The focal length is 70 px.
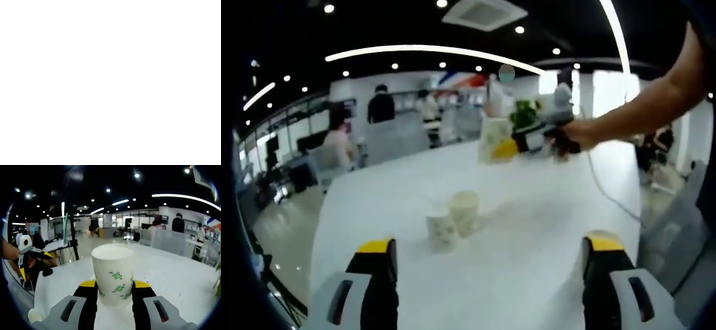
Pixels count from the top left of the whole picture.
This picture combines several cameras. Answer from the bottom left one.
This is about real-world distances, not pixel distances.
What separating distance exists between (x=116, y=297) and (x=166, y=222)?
10.014 feet

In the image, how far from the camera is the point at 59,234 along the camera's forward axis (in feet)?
15.60

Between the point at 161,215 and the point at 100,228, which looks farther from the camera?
the point at 100,228

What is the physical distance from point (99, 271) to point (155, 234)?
970 millimetres

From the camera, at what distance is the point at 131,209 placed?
16.063ft

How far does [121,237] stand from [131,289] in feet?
17.46

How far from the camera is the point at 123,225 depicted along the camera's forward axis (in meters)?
5.27

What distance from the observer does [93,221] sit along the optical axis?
5197 millimetres

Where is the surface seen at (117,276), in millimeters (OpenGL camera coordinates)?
(3, -30, -74)

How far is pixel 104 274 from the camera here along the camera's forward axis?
0.08 metres

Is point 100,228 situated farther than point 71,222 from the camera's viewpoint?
Yes

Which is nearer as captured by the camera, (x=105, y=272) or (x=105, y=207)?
(x=105, y=272)

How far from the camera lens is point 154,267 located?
1.440ft

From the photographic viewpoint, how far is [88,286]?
0.08 metres

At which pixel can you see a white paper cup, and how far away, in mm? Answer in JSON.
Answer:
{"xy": [113, 273], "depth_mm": 73}

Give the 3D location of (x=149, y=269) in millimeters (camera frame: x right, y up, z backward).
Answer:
(234, -138, -429)

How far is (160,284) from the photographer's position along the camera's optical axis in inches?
11.21

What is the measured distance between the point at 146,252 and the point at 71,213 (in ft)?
2.67
